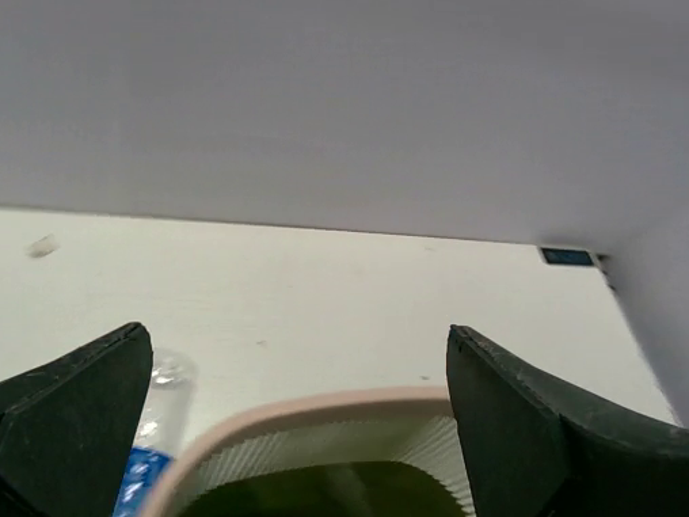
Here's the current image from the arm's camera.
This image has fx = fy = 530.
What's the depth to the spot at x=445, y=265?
30.6 inches
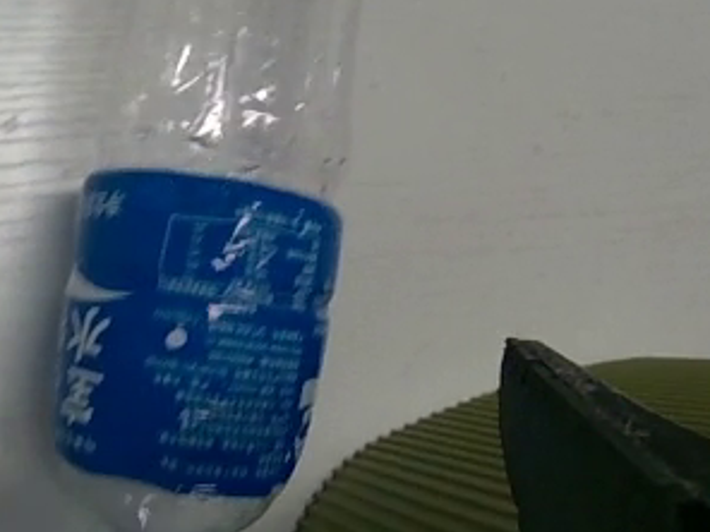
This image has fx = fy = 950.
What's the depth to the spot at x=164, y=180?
8.0 inches
